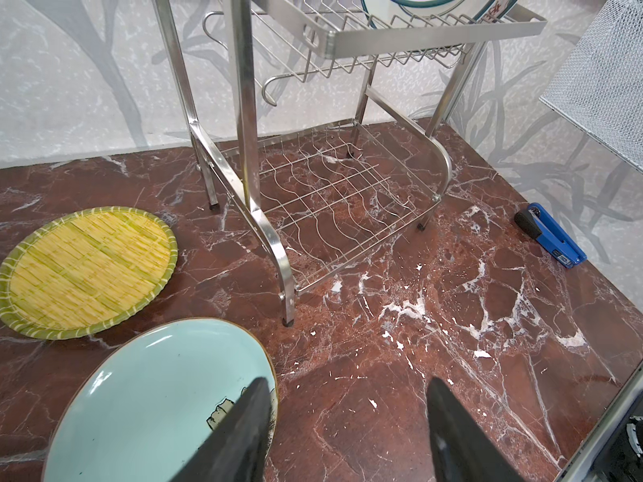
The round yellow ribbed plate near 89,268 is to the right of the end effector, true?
no
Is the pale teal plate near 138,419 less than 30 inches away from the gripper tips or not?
yes
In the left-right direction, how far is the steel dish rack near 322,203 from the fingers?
2.0 inches left
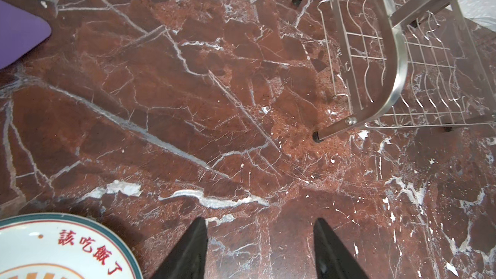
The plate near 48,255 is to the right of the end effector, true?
no
